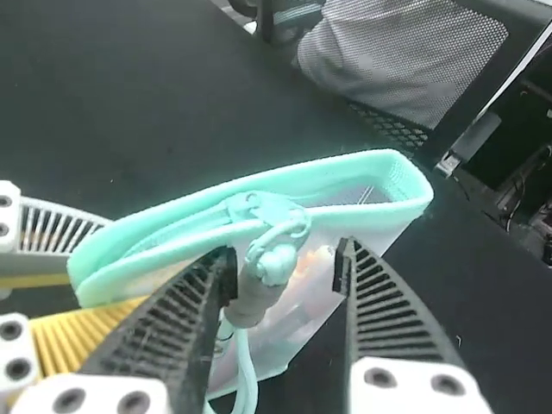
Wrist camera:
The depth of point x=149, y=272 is 13.1 cm.
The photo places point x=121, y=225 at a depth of 12.4 cm.
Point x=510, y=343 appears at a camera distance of 37.2 cm.
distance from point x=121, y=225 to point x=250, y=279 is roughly 4.9 cm
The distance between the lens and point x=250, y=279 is 14.4 cm.
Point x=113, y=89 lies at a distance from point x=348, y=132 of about 29.3 cm.
